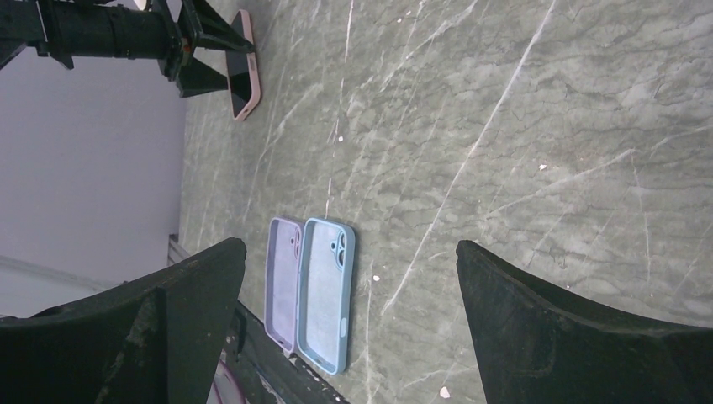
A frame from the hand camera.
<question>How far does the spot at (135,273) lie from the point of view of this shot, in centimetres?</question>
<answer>Roughly 76.8 cm.</answer>
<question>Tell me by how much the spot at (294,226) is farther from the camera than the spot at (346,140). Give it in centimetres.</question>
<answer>Just about 6.5 cm.</answer>
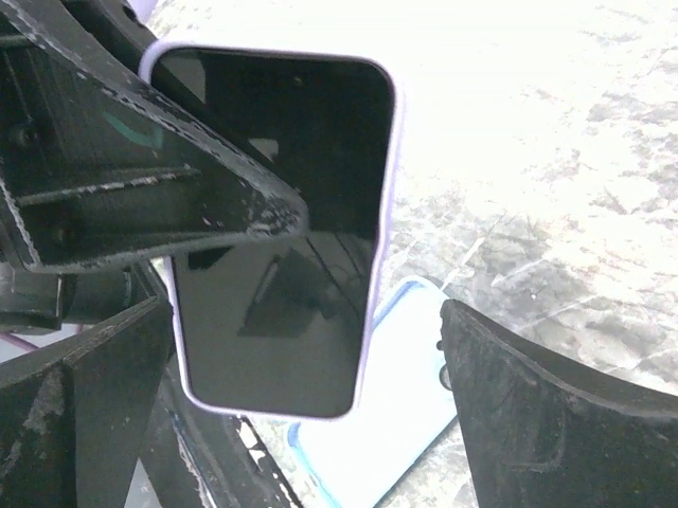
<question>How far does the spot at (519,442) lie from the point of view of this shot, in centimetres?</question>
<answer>Roughly 9.1 cm.</answer>
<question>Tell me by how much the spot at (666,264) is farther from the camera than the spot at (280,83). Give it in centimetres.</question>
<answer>Just about 9.6 cm.</answer>
